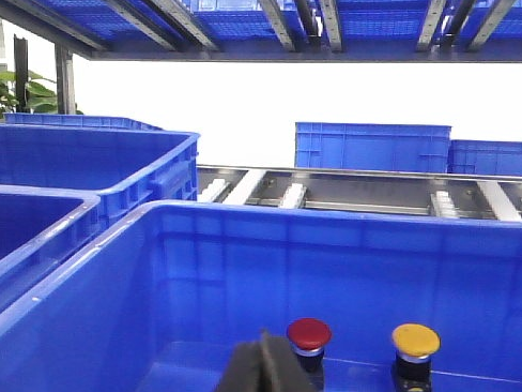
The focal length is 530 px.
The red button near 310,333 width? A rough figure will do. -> 38 mm
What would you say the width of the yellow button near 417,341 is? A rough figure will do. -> 39 mm
